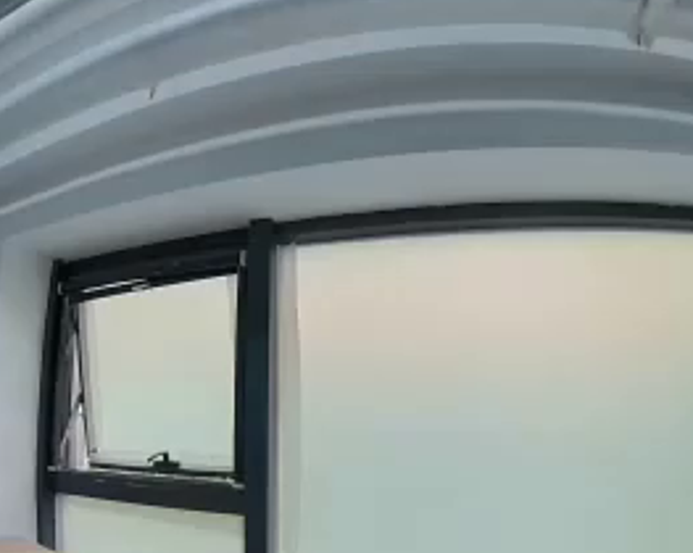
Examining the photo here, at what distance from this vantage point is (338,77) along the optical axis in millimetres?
1068

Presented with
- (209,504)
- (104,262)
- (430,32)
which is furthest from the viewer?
(104,262)

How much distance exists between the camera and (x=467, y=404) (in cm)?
114.9

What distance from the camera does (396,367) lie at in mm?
1213

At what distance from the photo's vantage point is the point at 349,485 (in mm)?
1099

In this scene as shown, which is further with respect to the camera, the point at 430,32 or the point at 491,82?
the point at 491,82

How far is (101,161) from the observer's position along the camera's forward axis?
3.941ft

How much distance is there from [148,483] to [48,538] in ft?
1.81

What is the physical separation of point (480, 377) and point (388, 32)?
3.136ft

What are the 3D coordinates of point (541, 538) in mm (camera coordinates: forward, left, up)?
(979, -612, -736)

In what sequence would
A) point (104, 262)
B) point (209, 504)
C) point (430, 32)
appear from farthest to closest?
point (104, 262) → point (209, 504) → point (430, 32)

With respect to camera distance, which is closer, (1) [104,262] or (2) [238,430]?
(2) [238,430]

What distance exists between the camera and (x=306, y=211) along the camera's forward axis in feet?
4.31

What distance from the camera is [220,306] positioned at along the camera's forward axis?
136.8 cm

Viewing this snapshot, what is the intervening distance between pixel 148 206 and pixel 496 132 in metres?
1.01

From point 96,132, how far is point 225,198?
1.550ft

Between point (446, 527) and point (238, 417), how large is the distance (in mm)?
718

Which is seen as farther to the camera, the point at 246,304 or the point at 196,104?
the point at 246,304

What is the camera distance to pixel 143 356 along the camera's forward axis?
137.9 cm

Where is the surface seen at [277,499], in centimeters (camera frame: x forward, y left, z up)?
(107.1, 19.8, -67.2)

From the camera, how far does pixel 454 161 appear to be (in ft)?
3.55

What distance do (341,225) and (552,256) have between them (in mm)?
689

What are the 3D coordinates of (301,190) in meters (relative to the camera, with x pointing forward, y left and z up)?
(1.184, 0.127, 0.252)
